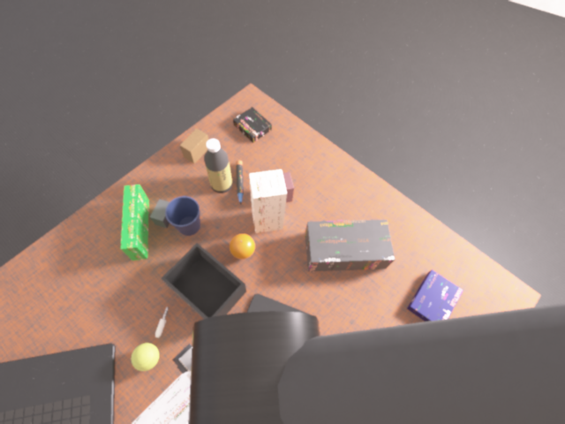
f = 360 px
The picture puts the surface at [464, 144] at a depth of 209.9 cm.
Along the camera's viewing axis, the box near [348, 245] is 88.1 cm out.
In camera coordinates, the surface at [150, 360] has a depth of 77.1 cm.
Relative to the camera, the marker near [239, 180] sits at a depth of 101.5 cm.
